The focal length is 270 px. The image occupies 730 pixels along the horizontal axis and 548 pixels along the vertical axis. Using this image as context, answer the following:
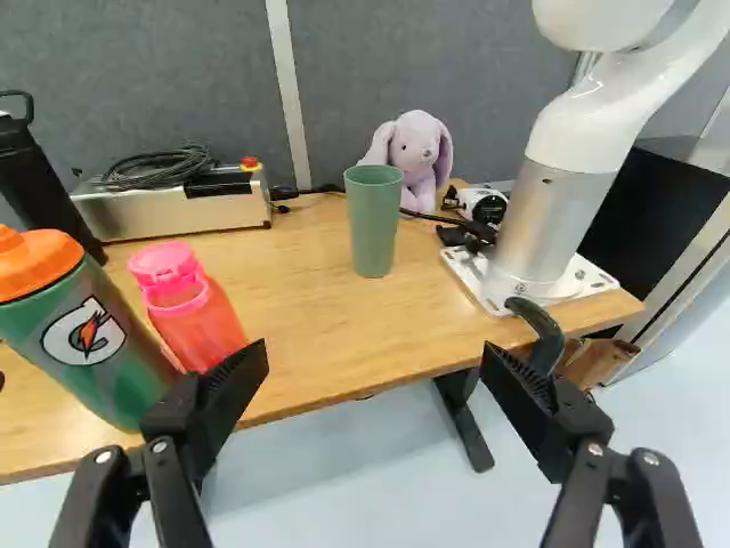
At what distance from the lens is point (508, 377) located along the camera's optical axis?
0.486ft

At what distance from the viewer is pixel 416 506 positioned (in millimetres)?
757

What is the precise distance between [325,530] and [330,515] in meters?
0.033

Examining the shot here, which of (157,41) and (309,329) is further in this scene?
(157,41)

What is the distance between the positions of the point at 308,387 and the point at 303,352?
0.053 m

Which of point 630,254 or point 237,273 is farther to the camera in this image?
point 630,254

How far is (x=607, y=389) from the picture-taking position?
41.83 inches

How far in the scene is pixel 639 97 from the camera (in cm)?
29.0

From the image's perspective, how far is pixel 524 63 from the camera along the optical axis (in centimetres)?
74.2

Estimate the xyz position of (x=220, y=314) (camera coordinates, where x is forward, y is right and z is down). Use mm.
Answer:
(279, -158, 30)

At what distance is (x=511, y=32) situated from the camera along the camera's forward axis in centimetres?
68.9

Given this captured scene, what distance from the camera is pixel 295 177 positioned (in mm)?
772

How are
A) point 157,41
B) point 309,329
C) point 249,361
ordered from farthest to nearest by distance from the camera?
point 157,41 → point 309,329 → point 249,361

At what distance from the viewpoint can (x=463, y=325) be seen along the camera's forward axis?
406mm

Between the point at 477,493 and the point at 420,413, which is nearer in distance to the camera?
the point at 477,493

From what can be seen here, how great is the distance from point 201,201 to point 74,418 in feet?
1.335

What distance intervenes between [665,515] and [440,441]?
92.5 cm

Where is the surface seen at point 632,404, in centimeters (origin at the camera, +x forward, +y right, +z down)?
(101.3, 98.3, 45.4)

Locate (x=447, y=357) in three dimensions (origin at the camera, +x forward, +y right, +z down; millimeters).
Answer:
(365, 98, 97)

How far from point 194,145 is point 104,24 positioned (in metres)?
0.248

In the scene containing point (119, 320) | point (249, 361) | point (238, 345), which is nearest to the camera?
point (249, 361)

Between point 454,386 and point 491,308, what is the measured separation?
0.628m

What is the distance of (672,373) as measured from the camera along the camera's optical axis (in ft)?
3.649
